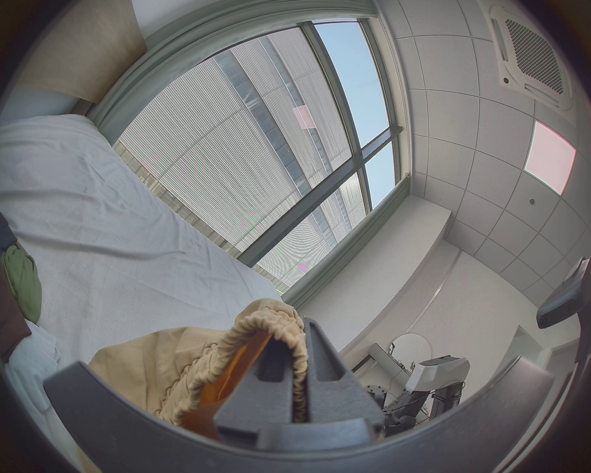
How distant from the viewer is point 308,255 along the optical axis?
6.339 feet

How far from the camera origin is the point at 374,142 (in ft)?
5.444

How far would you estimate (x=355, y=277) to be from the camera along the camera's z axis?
204.0cm

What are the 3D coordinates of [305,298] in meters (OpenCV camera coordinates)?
(0.134, 0.795, 1.973)

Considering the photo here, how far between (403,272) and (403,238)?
0.525 meters

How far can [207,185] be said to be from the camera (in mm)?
1026

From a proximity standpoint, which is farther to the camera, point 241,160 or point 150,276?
point 241,160

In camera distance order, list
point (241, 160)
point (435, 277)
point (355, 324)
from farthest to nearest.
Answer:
point (435, 277), point (355, 324), point (241, 160)

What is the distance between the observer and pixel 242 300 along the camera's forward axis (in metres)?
0.786

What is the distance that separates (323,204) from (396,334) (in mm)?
2225

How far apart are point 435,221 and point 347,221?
1404 millimetres

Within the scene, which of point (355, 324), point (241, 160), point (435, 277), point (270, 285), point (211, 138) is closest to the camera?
point (211, 138)

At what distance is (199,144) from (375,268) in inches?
90.42

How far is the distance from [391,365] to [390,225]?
1969 millimetres

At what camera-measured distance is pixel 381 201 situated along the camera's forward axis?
2.080 m

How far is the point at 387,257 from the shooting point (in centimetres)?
200.5

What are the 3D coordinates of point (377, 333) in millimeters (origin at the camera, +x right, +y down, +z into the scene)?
(1272, 1503, 2070)

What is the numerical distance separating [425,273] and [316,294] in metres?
1.916

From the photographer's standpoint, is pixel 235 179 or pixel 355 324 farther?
pixel 355 324

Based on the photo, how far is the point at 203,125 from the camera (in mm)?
814

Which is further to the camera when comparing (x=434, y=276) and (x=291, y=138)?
(x=434, y=276)

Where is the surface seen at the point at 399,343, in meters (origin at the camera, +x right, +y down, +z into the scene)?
(1.551, 1.599, 1.843)

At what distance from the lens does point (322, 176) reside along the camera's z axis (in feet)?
5.171
